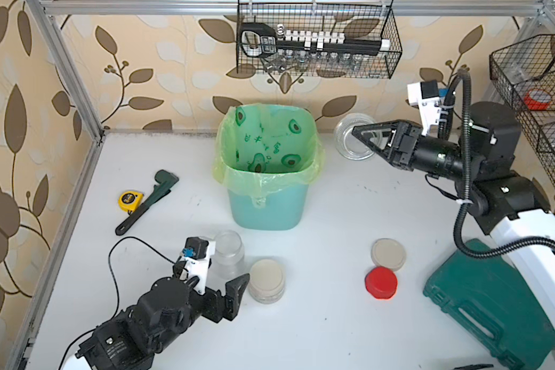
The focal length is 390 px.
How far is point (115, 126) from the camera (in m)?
1.26
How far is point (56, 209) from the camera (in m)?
1.05
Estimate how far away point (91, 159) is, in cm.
122.5
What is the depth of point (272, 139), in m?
1.00
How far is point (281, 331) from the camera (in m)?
0.85
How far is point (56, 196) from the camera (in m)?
1.05
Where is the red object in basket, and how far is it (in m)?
(538, 99), 0.817 m
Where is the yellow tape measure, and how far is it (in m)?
(129, 200), 1.035 m
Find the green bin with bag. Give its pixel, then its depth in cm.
(268, 155), 104.3 cm
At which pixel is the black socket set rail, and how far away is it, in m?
(257, 39), 0.854 m
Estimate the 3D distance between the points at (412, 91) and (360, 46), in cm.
24.8
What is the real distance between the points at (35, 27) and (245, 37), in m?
0.53
